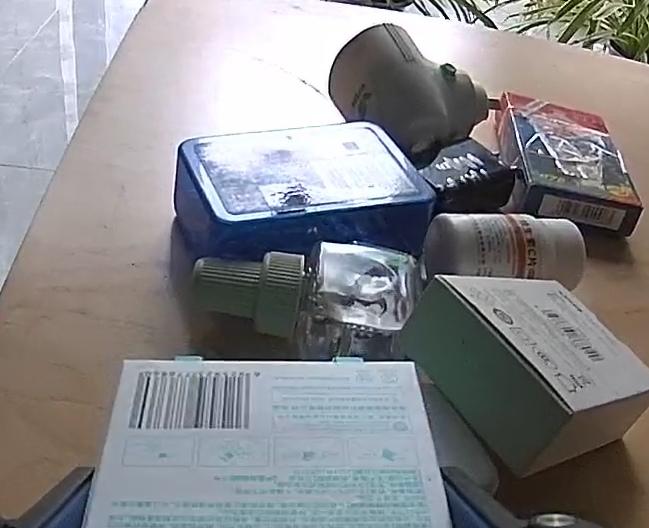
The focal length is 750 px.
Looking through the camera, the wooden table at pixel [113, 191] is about twelve inches away.
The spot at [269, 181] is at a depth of ten inches.
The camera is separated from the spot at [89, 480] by five inches.
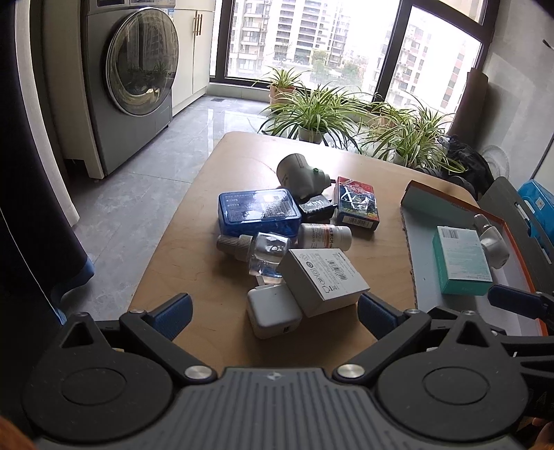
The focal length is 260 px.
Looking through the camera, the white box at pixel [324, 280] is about eight inches away.
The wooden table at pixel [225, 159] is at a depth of sixteen inches.
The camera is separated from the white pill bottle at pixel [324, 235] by eleven inches.
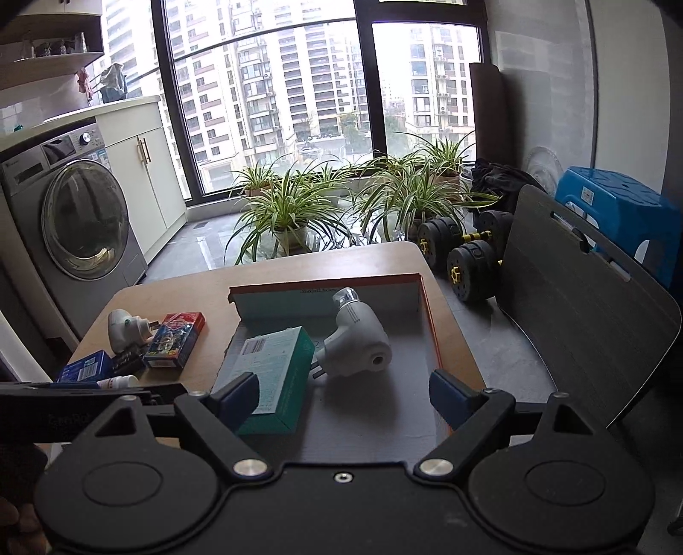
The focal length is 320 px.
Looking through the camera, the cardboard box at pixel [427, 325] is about twelve inches away.
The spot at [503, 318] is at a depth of thirty-four inches.
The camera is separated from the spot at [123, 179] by forty-six inches.
